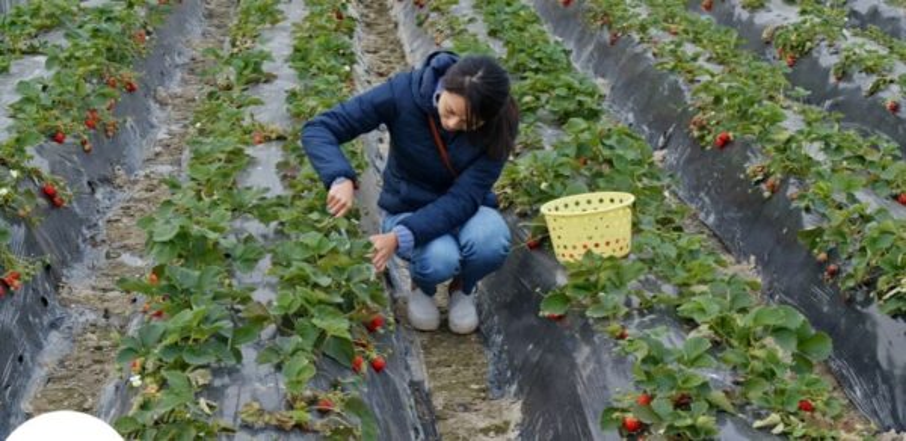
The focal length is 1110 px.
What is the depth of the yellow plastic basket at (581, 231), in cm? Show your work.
Edges: (539, 211), (632, 211)
True size ≈ 37.2 cm
Apparent size = 632 - 539 = 93 px
Depth = focal length × true size / apparent size = 1110 × 37.2 / 93 = 444.0 cm
